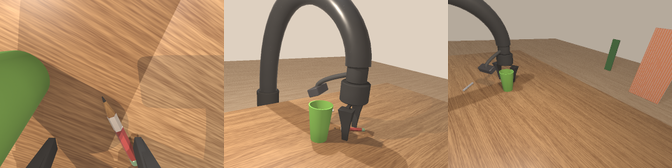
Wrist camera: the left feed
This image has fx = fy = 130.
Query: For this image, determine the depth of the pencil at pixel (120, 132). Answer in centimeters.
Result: 12.4 centimetres
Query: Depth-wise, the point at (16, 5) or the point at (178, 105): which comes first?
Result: The point at (16, 5)
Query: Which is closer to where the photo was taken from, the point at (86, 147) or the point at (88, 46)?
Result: The point at (88, 46)
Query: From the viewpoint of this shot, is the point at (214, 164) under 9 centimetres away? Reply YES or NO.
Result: NO
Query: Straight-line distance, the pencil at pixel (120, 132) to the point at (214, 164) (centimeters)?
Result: 13.7 centimetres
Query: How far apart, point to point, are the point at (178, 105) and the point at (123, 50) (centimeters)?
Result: 7.7 centimetres
